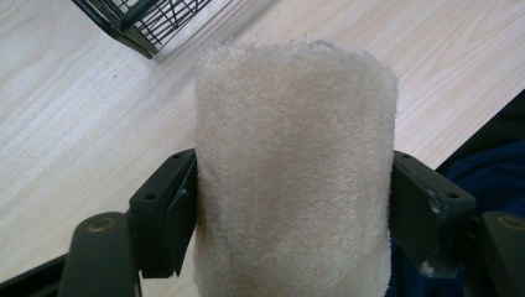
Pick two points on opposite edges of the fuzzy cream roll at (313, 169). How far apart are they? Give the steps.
Actual size ≈ 5.8 cm
Endpoints: (198, 168), (390, 171)
Size in pixels = sqrt((390 - 198)^2 + (171 - 168)^2) = 192 px
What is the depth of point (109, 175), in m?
0.167
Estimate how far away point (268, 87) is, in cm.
6.9
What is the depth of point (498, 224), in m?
0.063
